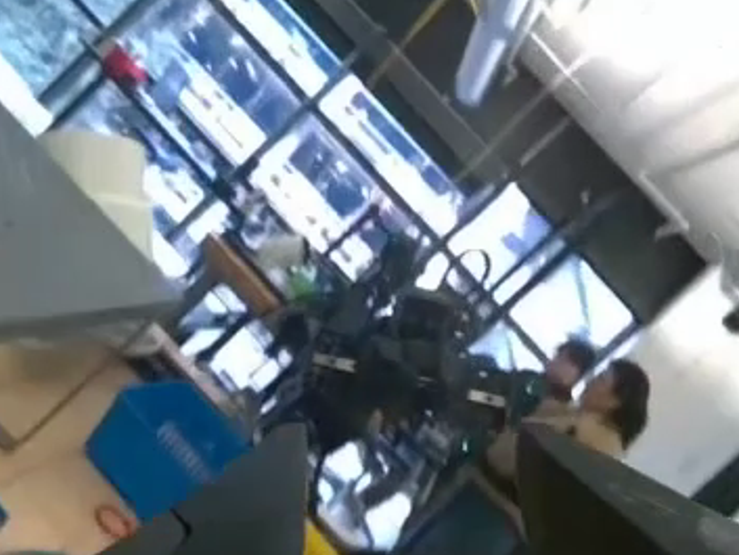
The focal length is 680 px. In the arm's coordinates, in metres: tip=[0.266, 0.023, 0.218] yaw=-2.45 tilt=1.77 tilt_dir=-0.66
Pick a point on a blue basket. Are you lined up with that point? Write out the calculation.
Blue basket: pixel (160, 459)
Going straight down, the gripper lands: below the image
Gap right in the image ≈ -0.033 m
Gap up in the image ≈ 0.390 m
Image right, in the arm's axes = (cos(yaw), sin(yaw)) = (cos(-2.45), sin(-2.45)) = (-0.770, -0.638)
Image up, in the arm's axes = (-sin(yaw), cos(yaw)) = (0.638, -0.770)
Move = gap right × image right + gap up × image up = -0.033 × (-0.770, -0.638) + 0.390 × (0.638, -0.770) = (0.274, -0.279) m
Goal = tip + move = (0.266, 0.023) + (0.274, -0.279) = (0.540, -0.256) m
Length of the move = √(0.274² + (-0.279)²) = 0.391 m
Lined up (within 0.02 m)? 0.391 ≥ 0.02, so no
